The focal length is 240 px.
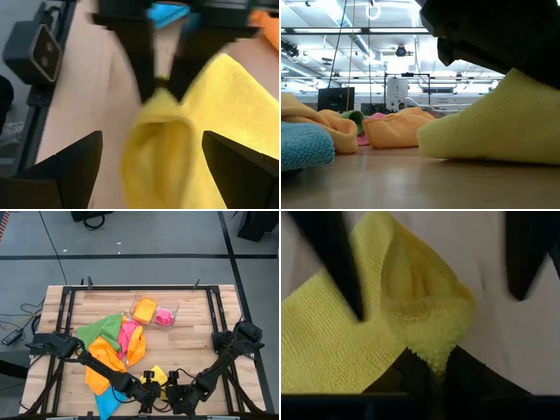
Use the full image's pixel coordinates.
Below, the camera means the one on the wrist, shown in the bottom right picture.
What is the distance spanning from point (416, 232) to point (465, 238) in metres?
0.040

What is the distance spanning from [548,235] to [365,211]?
0.531ft

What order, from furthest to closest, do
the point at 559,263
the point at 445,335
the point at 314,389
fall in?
1. the point at 559,263
2. the point at 314,389
3. the point at 445,335

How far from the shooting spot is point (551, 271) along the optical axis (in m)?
0.181

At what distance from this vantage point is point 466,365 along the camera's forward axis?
0.076 m

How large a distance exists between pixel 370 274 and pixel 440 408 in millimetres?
95

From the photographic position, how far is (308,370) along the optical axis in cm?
13.7

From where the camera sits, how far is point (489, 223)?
0.196 meters

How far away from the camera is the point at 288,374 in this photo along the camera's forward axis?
13.6 centimetres

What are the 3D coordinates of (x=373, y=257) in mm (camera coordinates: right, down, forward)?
(-30, -37, 153)

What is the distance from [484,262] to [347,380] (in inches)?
5.00

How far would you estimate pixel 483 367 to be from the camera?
75mm

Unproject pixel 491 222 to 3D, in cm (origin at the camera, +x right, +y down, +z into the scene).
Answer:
(5.8, -7.6, 19.7)

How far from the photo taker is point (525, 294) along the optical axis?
3.72 inches

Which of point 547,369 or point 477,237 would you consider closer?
point 547,369

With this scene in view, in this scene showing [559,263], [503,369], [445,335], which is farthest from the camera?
[559,263]

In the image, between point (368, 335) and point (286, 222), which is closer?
point (368, 335)

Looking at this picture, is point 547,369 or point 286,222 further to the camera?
point 286,222

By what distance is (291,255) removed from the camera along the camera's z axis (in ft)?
0.615

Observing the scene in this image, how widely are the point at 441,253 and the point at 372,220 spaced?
5.7 cm

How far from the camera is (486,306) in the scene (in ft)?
0.564

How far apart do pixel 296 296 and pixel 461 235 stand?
0.130 metres

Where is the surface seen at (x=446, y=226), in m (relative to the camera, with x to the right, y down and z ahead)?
(0.021, -0.072, 0.195)
